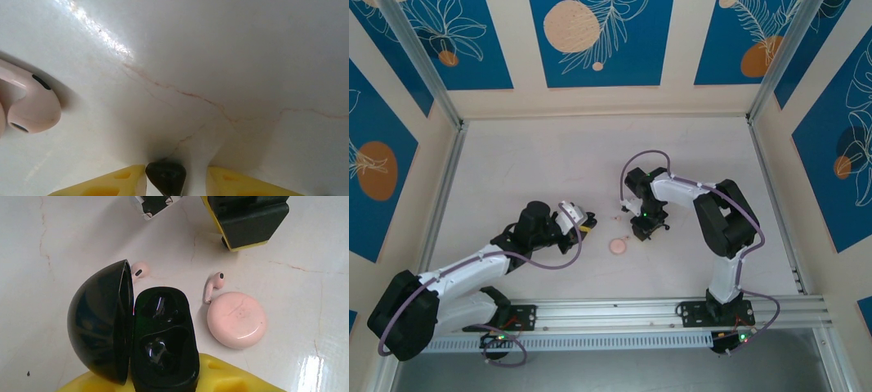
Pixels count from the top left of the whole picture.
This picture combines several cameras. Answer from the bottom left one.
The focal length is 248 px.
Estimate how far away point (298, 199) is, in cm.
31.7
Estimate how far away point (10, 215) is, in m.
0.29
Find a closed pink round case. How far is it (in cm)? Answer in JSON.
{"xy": [236, 319], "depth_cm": 20.0}
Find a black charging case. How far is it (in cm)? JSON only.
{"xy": [164, 347], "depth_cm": 8.3}
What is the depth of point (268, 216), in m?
0.20
